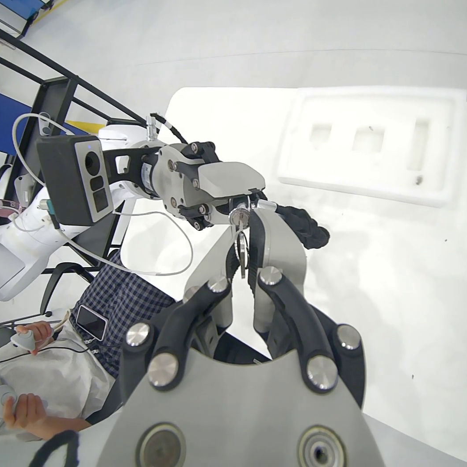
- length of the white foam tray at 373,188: 31.6 cm.
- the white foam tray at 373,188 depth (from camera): 37.7 cm.
